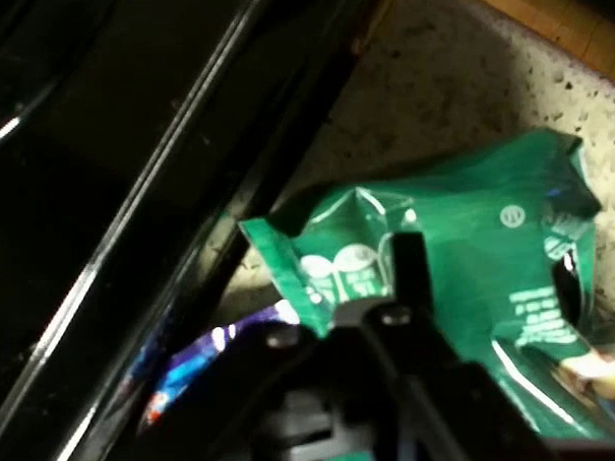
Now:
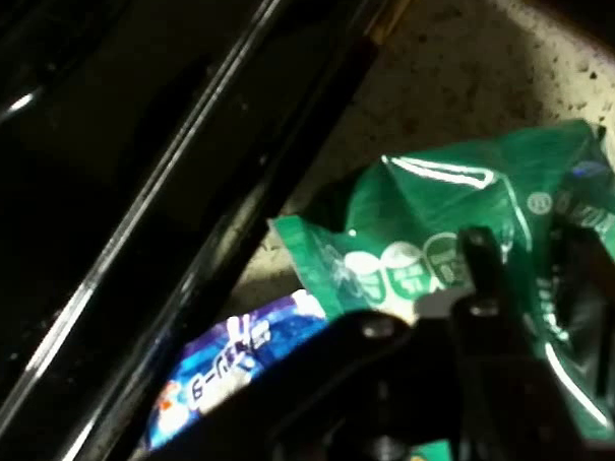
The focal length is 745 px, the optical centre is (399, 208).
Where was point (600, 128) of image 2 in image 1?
[575, 138]
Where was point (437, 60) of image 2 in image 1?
[411, 75]
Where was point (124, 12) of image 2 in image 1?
[88, 50]
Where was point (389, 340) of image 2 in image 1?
on the gripper
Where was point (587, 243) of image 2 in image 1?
moved
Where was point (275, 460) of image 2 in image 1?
on the gripper
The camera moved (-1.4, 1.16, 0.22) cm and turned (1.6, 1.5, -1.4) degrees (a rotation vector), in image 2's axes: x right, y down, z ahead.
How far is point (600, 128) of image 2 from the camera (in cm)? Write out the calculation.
Same point in image 1: (575, 138)
Lens distortion: small
Without the rotation = (575, 138) rotated by (-1.6, -1.5, 1.4) degrees = (556, 163)
Shift in x = 556 - 600 = -44 px
Pixels from centre = 556 - 399 = 157 px
Depth = (focal length · move right - pixels from centre · move ahead) / shift = (745 · (-1.4) - 157 · 0.22) / (-44) = (-1043 - 34.54) / (-44) = -1077.54 / (-44) = 24.5 cm
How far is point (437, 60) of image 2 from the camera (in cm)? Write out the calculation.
Same point in image 1: (411, 75)
Lens distortion: small
Without the rotation = (411, 75) rotated by (-1.6, -1.5, 1.4) degrees = (394, 96)
Shift in x = 394 - 437 = -43 px
Pixels from centre = 394 - 399 = -5 px
Depth = (focal length · move right - pixels from centre · move ahead) / shift = (745 · (-1.4) - (-5) · 0.22) / (-43) = (-1043 - (-1.1)) / (-43) = -1041.9 / (-43) = 24.2 cm
